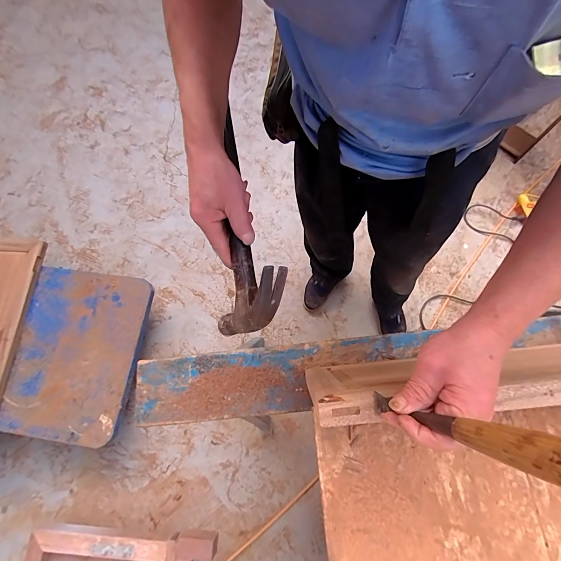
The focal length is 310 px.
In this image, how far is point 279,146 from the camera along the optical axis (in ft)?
4.658

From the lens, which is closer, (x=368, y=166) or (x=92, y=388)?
(x=368, y=166)

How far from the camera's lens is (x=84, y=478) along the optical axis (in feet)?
3.533

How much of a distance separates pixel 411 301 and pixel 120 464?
3.997 ft

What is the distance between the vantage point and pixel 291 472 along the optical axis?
1048 mm

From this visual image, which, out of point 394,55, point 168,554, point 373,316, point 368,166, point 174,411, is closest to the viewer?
point 394,55

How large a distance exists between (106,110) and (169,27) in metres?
1.506

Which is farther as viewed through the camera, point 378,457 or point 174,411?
point 174,411

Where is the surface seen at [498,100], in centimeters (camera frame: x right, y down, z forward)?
(17.5, -14.5, 24.8)

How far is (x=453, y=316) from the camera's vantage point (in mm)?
1182

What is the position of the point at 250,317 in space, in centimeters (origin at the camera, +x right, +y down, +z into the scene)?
(-3.5, 4.3, 35.3)

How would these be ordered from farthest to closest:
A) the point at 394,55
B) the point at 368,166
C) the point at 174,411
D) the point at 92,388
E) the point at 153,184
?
1. the point at 153,184
2. the point at 92,388
3. the point at 174,411
4. the point at 368,166
5. the point at 394,55

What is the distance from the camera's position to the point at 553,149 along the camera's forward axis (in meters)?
1.311

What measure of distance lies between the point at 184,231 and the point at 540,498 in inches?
51.36

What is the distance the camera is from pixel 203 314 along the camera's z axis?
4.059 ft

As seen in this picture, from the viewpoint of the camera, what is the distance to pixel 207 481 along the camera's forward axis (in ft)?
3.463

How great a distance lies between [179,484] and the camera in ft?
3.463

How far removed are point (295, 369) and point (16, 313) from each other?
102.3cm

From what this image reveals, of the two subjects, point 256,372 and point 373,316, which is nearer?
point 256,372

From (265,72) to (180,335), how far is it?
1.137 m

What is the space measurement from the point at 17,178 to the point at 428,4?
5.982ft

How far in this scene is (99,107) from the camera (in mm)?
1538

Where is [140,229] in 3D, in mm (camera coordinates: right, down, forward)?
(-607, -220, 1334)
